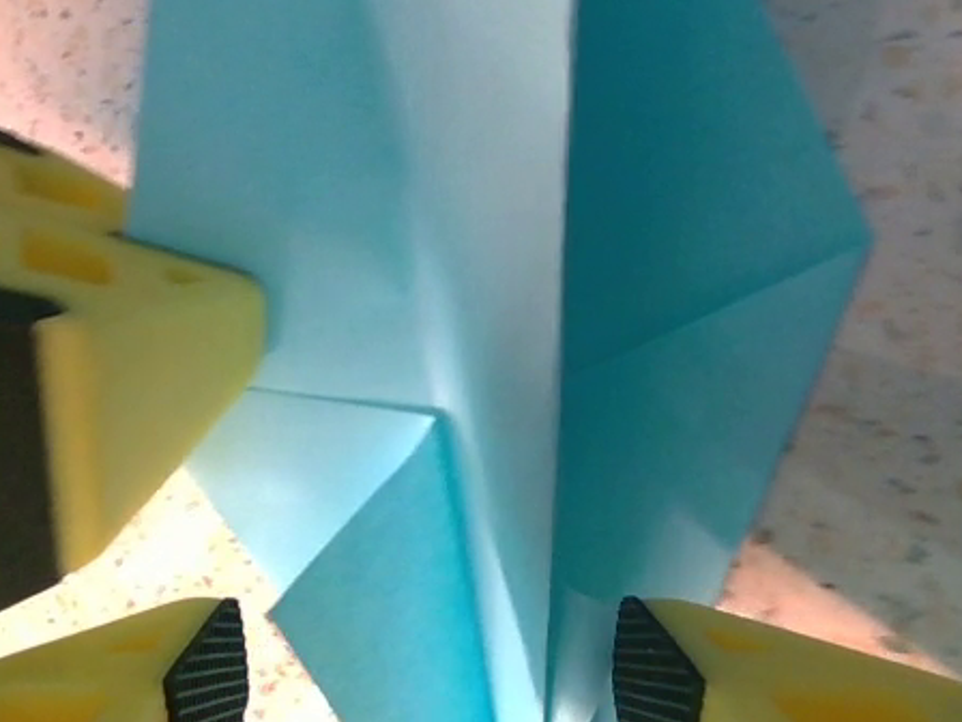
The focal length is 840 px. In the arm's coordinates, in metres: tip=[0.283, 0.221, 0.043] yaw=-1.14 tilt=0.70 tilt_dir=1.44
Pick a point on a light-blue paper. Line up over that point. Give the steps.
Light-blue paper: at (516, 415)
Where the gripper would land: (538, 566)
Error right in the image ≈ -0.001 m
Error up in the image ≈ 0.021 m
Image right, in the arm's axes = (cos(yaw), sin(yaw)) = (cos(-1.14), sin(-1.14)) = (0.418, -0.909)
Image up, in the arm's axes = (-sin(yaw), cos(yaw)) = (0.909, 0.418)
Move = error right × image right + error up × image up = -0.001 × (0.418, -0.909) + 0.021 × (0.909, 0.418) = (0.019, 0.010) m
New position = tip + move = (0.283, 0.221) + (0.019, 0.010) = (0.302, 0.231) m
Distance to move = √(0.019² + 0.010²) = 0.021 m
Lined up to begin with (within 0.02 m)? 0.021 ≥ 0.02, so no
